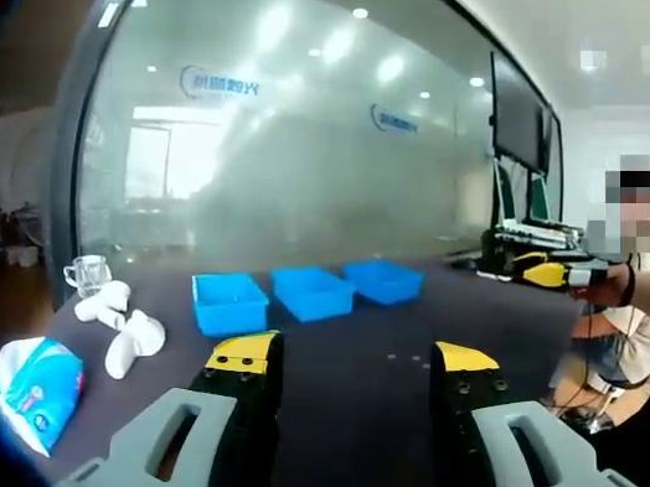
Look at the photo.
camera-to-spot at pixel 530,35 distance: 108 cm
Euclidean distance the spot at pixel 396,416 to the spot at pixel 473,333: 24 cm
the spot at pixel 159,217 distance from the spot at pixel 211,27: 56 cm
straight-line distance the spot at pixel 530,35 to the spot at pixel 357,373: 249 cm
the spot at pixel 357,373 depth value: 30 cm
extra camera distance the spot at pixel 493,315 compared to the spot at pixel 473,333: 6 cm
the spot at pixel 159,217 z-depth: 59 cm
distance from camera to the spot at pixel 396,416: 22 cm
